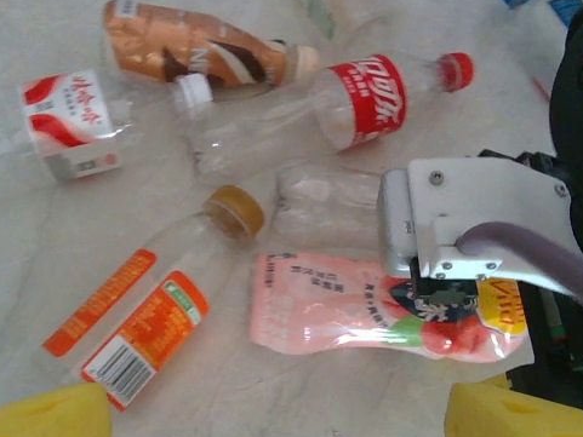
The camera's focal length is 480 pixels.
<question>Is the point at (472, 220) nearer the camera than the point at (219, 125) is? Reply YES or NO.</question>
<answer>YES</answer>
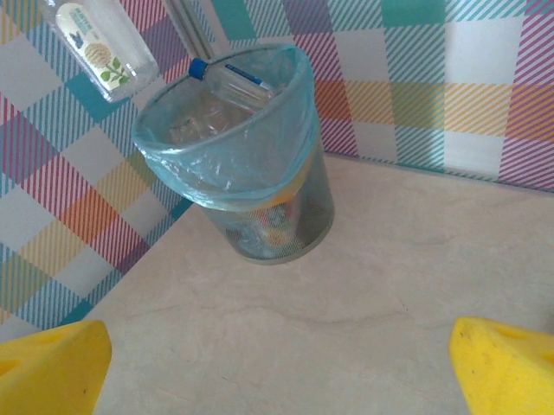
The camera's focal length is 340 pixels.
<question>Is the point at (30, 205) nearer the camera than the point at (145, 387) is? Reply YES or NO.</question>
<answer>NO</answer>
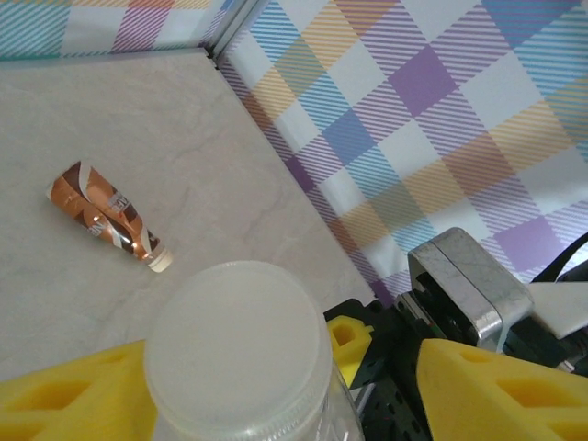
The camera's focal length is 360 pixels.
<question>Is the point at (418, 73) nearer the camera than the point at (259, 147) is? Reply YES or NO.</question>
<answer>YES</answer>
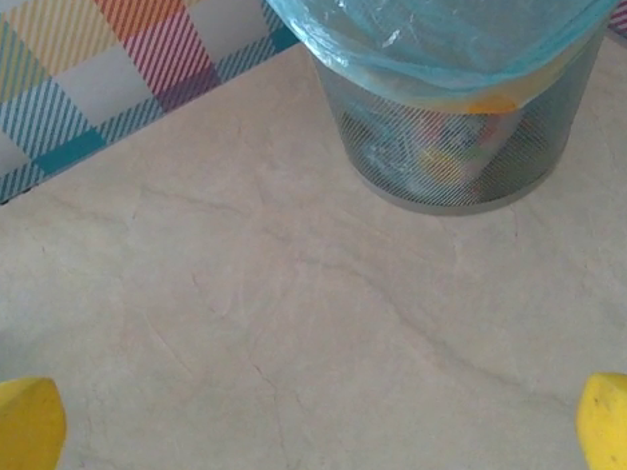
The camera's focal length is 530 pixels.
<question>Is the point at (620, 359) nearer the camera than the point at (131, 413) is? Reply YES or NO.</question>
<answer>YES</answer>
